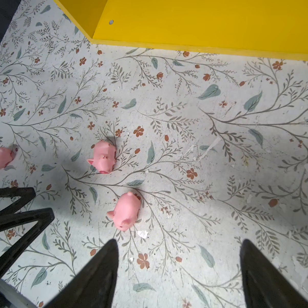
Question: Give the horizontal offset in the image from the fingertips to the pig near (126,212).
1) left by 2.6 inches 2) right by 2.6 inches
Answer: 1

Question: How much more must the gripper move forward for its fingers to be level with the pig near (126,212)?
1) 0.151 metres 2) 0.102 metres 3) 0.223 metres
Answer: 2

